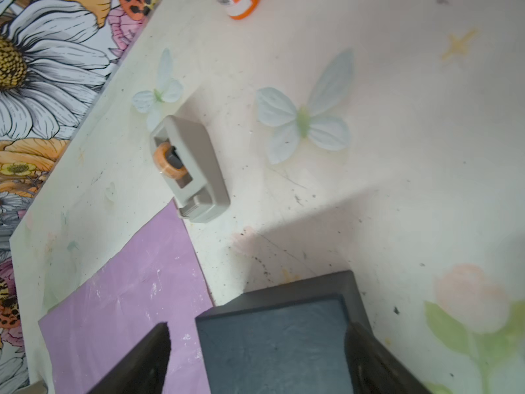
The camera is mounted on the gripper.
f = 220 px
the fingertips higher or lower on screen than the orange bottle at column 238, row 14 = lower
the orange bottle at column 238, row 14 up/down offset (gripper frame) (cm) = up 16.0
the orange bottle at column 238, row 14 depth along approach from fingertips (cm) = 25.8
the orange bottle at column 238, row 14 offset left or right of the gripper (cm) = left 1.9
